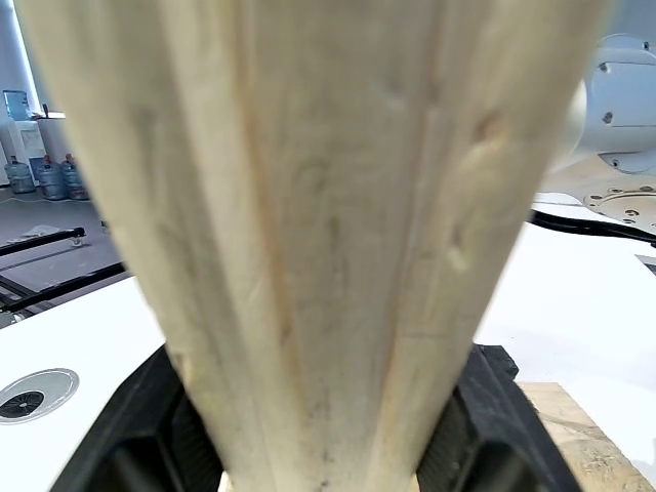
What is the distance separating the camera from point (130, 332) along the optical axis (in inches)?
12.98

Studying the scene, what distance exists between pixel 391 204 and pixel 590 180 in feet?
0.570

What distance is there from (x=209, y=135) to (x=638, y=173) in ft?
0.642

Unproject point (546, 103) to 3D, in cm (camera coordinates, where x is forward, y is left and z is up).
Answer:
(4.1, -2.9, 2.2)

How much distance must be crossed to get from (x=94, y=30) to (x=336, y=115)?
31 mm

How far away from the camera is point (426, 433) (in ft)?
0.203

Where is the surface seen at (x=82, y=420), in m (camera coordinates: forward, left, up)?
(0.231, 0.183, -0.113)

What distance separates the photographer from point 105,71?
40 mm

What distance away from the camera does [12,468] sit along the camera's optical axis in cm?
19.4

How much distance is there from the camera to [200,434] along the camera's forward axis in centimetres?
6.1

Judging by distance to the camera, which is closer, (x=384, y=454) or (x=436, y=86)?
(x=436, y=86)

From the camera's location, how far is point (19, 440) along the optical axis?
213mm

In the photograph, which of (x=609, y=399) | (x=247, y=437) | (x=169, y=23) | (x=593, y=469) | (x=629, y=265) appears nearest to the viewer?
(x=169, y=23)

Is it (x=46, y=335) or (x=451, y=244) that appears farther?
(x=46, y=335)

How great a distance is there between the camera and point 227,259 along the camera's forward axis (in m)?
0.048

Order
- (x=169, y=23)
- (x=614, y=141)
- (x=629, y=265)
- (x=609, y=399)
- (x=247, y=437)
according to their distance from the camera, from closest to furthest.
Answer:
(x=169, y=23), (x=247, y=437), (x=614, y=141), (x=609, y=399), (x=629, y=265)

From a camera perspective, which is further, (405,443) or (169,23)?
(405,443)

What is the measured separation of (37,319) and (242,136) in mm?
440

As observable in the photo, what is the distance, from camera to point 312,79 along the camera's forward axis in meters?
0.040

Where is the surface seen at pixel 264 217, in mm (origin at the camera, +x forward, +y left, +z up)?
(46, 9, 8)

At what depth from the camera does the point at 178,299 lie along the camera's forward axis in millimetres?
51

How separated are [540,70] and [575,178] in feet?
0.524

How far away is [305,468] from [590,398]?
31.7 centimetres
